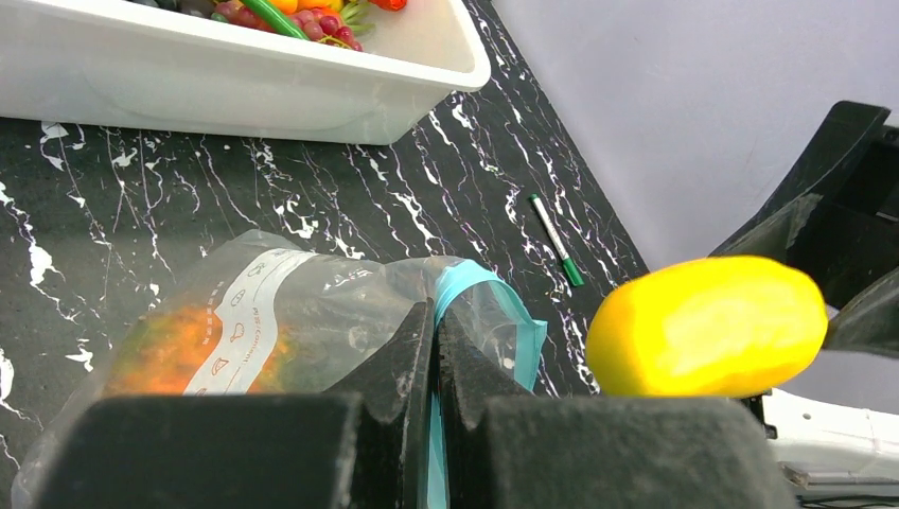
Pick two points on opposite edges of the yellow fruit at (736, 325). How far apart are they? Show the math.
Physical span ≈ 8.7 cm
Opposite edges: (591, 324), (826, 327)
Span in the image = √((826 - 591)² + (327 - 324)²) = 235 px
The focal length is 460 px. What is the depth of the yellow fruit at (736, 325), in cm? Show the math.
Depth = focal length · physical span / span in the image = 460 · 8.7 / 235 = 17.0 cm
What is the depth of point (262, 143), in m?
0.436
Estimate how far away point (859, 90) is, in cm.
55.6
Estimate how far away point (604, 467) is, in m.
0.031
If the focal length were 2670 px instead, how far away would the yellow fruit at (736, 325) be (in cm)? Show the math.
Depth = focal length · physical span / span in the image = 2670 · 8.7 / 235 = 98.8 cm
